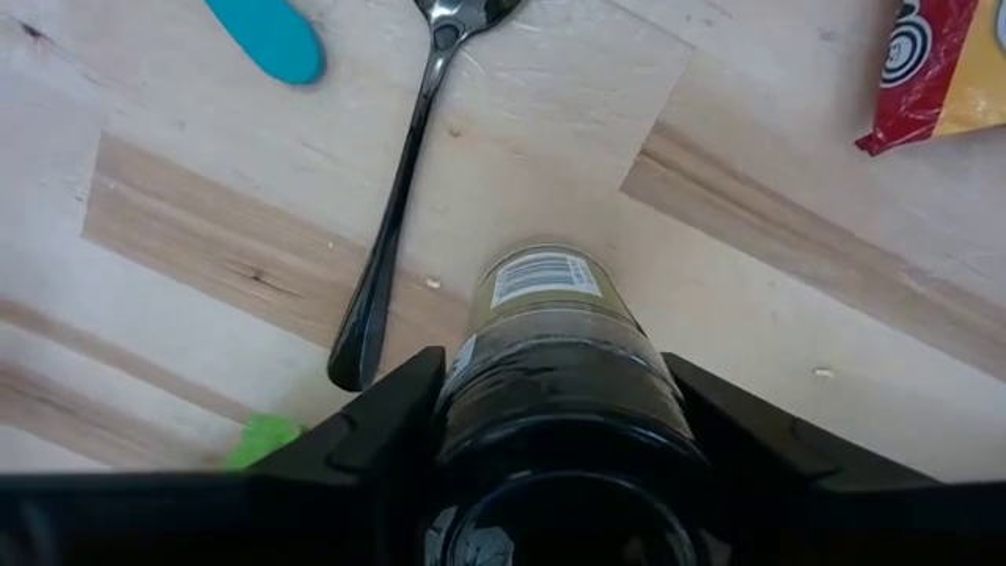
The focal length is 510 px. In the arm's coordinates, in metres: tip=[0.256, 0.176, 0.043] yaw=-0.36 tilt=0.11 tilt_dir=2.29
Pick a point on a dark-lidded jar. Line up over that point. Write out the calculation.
Dark-lidded jar: at (554, 354)
Spot straight below the gripper: (553, 373)
Gap right in the picture ~ -0.001 m
Gap up in the picture ~ 0.019 m
Picture right, in the arm's axes = (cos(yaw), sin(yaw)) = (cos(-0.36), sin(-0.36)) = (0.936, -0.352)
Picture up, in the arm's axes = (-sin(yaw), cos(yaw)) = (0.352, 0.936)
Move = gap right * picture right + gap up * picture up = -0.001 * (0.936, -0.352) + 0.019 * (0.352, 0.936) = (0.006, 0.018) m
New position = tip + move = (0.256, 0.176) + (0.006, 0.018) = (0.262, 0.194) m
Distance to move = sqrt(0.006**2 + 0.018**2) = 0.019 m
Lined up already (within 0.02 m)? 0.019 < 0.02, so yes
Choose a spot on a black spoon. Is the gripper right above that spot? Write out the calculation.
Black spoon: at (400, 187)
Spot straight below the gripper: (553, 373)
Gap right in the picture ~ -0.048 m
Gap up in the picture ~ 0.032 m
Picture right, in the arm's axes = (cos(yaw), sin(yaw)) = (cos(-0.36), sin(-0.36)) = (0.936, -0.352)
Picture up, in the arm's axes = (-sin(yaw), cos(yaw)) = (0.352, 0.936)
Move = gap right * picture right + gap up * picture up = -0.048 * (0.936, -0.352) + 0.032 * (0.352, 0.936) = (-0.034, 0.047) m
New position = tip + move = (0.256, 0.176) + (-0.034, 0.047) = (0.222, 0.223) m
Distance to move = sqrt((-0.034)**2 + 0.047**2) = 0.058 m
Lined up (within 0.02 m)? 0.058 >= 0.02, so no
